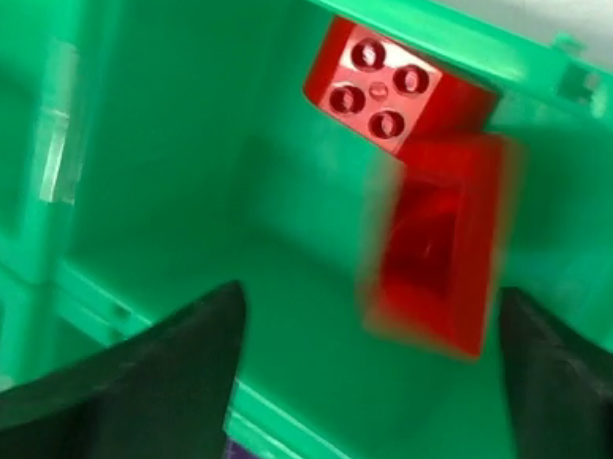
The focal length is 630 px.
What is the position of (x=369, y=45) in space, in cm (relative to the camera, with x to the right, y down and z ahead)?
(2.0, -5.8, 19.3)

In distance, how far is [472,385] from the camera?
0.209m

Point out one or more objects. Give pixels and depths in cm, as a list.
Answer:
- blurred red brick (434, 242): 18.5 cm

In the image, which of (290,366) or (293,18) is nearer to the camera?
(290,366)

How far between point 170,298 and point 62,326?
4.2 cm

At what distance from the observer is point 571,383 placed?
8.4 cm

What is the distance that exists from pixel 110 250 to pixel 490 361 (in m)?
0.135

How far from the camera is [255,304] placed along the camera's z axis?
8.26 inches

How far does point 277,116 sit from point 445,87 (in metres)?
0.075

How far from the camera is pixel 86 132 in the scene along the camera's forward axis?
18.2 cm

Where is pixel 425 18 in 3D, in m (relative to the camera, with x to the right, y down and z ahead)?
(0.026, -0.046, 0.132)

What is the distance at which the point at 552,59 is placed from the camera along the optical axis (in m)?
0.120

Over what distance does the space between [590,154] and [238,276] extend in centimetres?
12.4

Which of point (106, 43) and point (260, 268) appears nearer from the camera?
point (106, 43)

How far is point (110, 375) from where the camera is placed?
9.4 cm

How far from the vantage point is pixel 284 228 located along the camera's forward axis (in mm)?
250

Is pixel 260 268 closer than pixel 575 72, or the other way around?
pixel 575 72

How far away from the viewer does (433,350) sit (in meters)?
0.218
